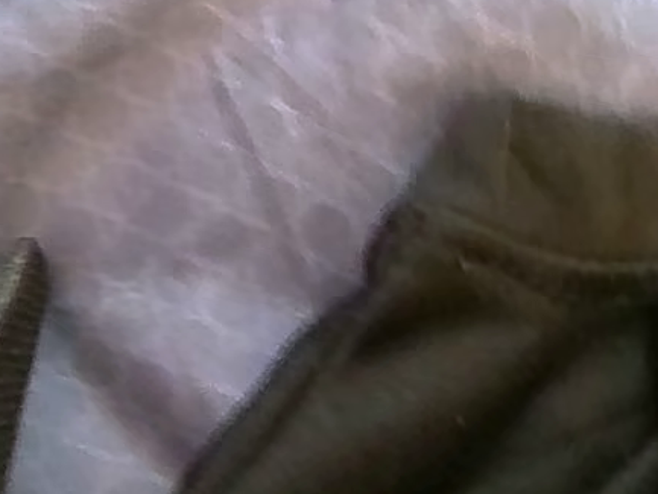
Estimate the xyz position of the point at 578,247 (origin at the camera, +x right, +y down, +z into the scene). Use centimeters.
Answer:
(2.5, 0.0, 10.0)

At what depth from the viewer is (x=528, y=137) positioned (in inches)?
4.19

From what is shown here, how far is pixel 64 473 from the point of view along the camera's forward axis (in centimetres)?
11.0

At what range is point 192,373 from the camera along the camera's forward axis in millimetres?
116

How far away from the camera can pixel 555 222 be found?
100mm

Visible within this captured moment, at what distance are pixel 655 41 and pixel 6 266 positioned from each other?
0.305ft

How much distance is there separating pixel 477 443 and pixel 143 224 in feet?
0.159

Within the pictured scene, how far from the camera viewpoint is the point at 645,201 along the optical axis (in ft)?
0.340

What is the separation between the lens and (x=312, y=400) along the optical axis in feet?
0.297

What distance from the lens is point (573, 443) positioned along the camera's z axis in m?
0.096

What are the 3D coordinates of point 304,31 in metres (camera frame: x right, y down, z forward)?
(-0.003, -0.027, 0.129)

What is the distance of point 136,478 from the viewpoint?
0.112m

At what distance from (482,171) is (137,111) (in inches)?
1.70

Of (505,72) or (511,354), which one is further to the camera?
(505,72)

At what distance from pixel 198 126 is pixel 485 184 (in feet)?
0.129

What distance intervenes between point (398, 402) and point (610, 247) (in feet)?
0.092

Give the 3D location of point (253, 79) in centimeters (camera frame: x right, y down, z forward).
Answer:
(-1.0, -2.1, 12.6)

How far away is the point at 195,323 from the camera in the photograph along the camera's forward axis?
11.8cm
